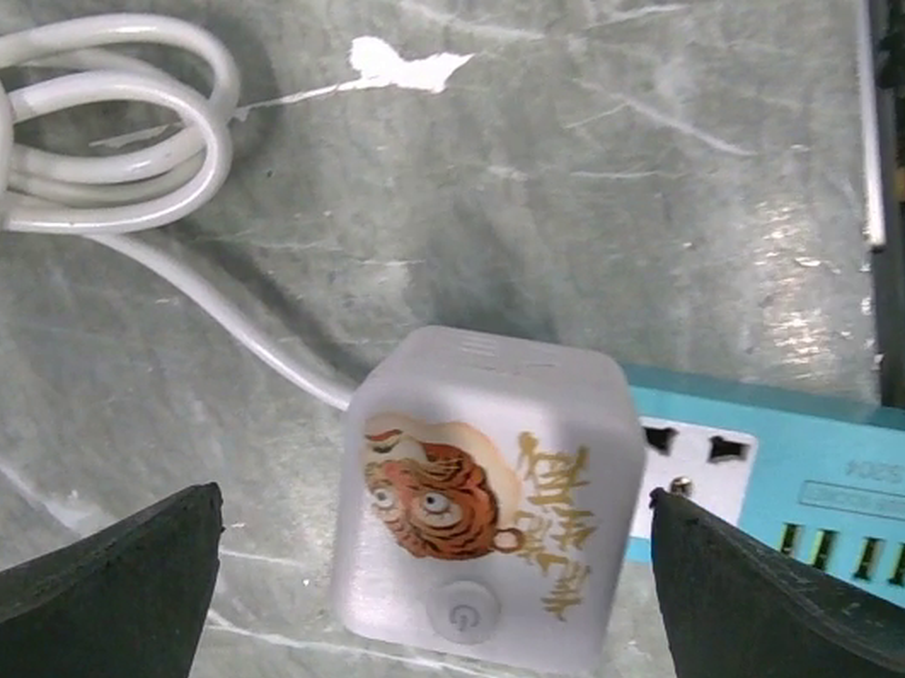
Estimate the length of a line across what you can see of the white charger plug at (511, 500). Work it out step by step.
Actual span ≈ 5.5 cm
Edge pixels: (343, 468), (629, 523)
Span in pixels = √((629 - 343)² + (523 - 468)²) = 291 px
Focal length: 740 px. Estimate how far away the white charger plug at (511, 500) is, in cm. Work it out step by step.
Distance from the camera = focal length · actual span / span in pixels = 740 · 5.5 / 291 = 14.0 cm
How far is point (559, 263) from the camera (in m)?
0.215
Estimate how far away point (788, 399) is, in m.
0.206
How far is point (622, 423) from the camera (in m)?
0.134
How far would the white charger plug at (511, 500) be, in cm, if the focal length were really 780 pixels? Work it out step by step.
Distance from the camera = focal length · actual span / span in pixels = 780 · 5.5 / 291 = 14.7 cm
